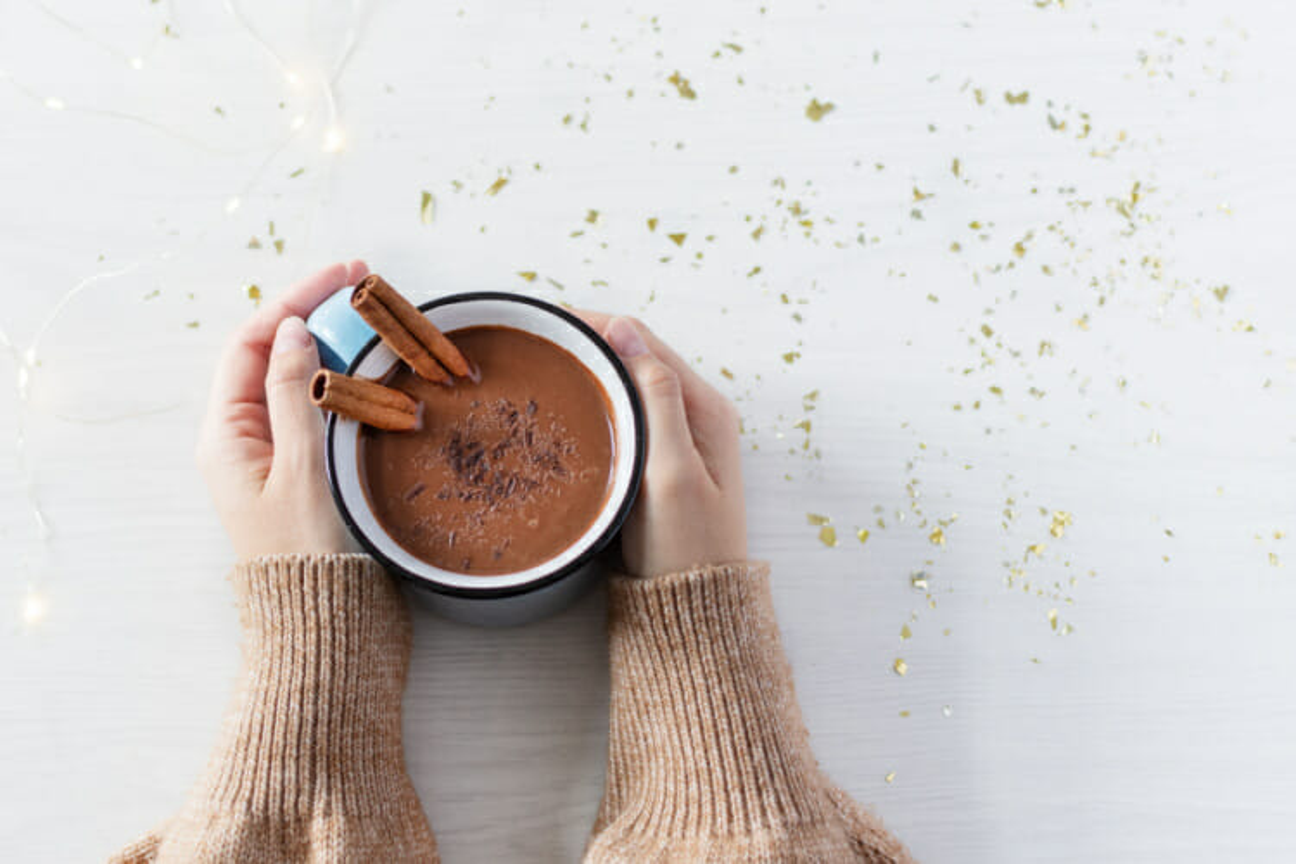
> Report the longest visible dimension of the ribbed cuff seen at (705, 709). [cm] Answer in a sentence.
I make the ribbed cuff seen at (705, 709) about 8.4cm.
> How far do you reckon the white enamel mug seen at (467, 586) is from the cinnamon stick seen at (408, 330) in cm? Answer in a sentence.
It comes to 7.4cm.
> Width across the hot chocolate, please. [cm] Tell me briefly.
Something like 7.4cm.
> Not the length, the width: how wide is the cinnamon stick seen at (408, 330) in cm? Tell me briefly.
About 1.3cm across.
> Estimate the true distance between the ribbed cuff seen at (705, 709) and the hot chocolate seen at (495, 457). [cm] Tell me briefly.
Close to 11.0cm.
